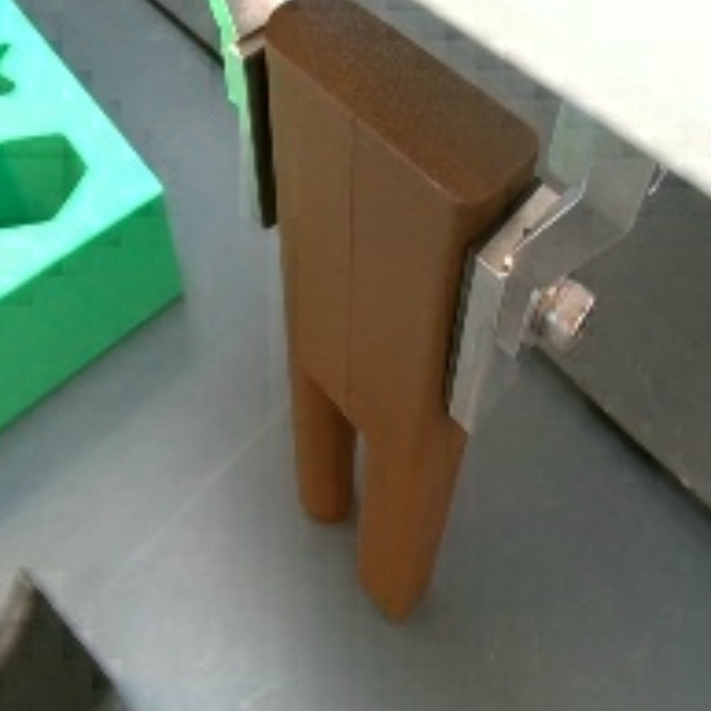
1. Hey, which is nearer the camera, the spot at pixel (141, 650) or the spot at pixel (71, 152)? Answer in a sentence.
The closer one is the spot at pixel (141, 650).
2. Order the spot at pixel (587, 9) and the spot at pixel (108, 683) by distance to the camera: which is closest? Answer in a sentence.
I'd say the spot at pixel (587, 9).
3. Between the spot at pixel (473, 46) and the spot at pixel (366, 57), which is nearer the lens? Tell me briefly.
Going with the spot at pixel (366, 57).
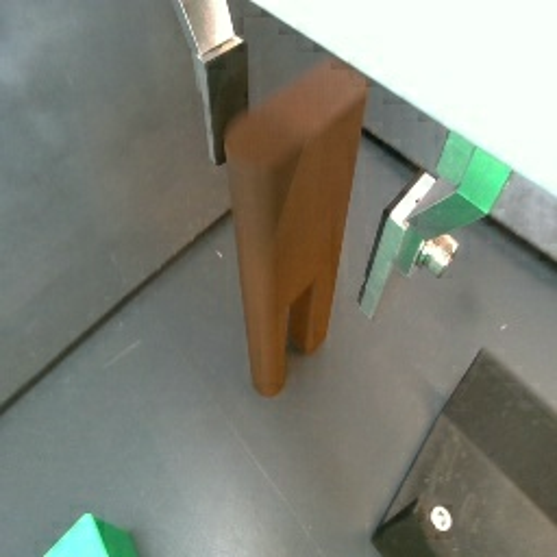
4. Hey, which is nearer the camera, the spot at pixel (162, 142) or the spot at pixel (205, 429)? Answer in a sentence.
The closer one is the spot at pixel (205, 429).
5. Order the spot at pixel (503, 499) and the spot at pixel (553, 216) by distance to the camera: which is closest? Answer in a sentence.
I'd say the spot at pixel (503, 499).
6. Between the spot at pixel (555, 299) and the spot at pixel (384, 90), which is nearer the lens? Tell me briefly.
Going with the spot at pixel (555, 299).
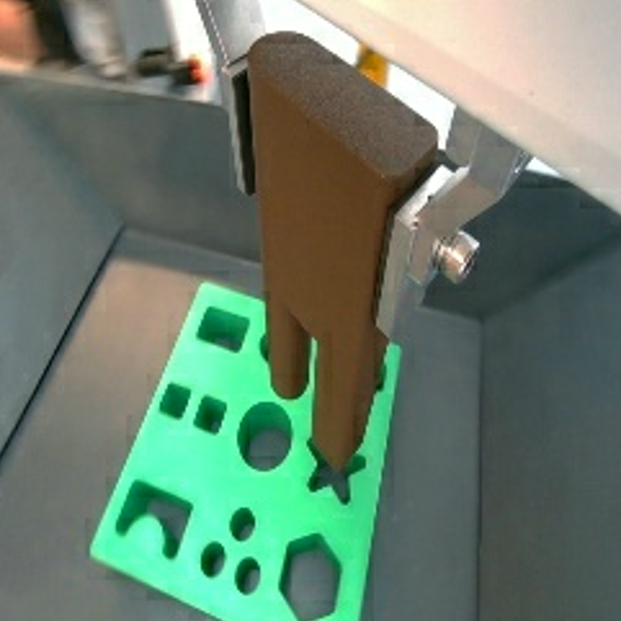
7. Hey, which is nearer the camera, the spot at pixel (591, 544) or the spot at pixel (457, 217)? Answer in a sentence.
The closer one is the spot at pixel (457, 217).
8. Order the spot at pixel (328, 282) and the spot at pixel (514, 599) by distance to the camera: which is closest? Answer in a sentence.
I'd say the spot at pixel (328, 282).
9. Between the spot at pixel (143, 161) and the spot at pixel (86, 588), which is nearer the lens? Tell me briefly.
Going with the spot at pixel (86, 588).
